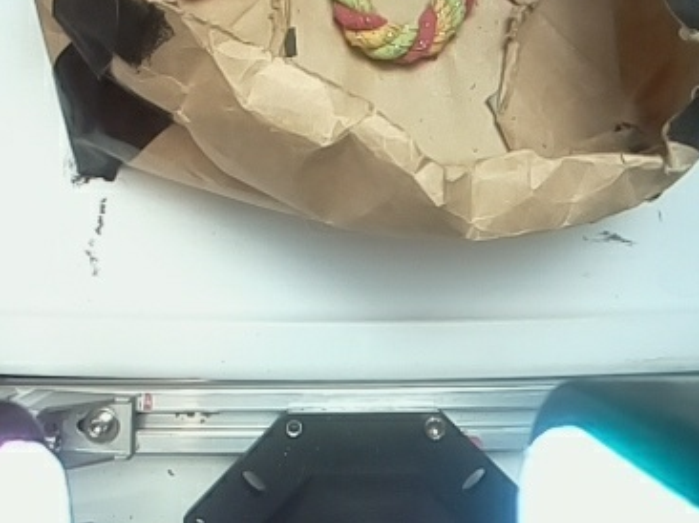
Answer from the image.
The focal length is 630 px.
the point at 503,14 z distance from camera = 30 cm
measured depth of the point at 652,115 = 29 cm
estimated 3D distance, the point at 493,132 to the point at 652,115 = 7 cm
